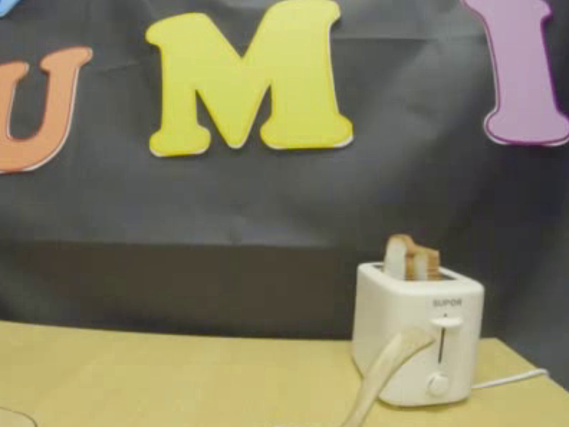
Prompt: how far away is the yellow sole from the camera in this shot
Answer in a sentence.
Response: I can't tell, because I don't see any yellow sole.

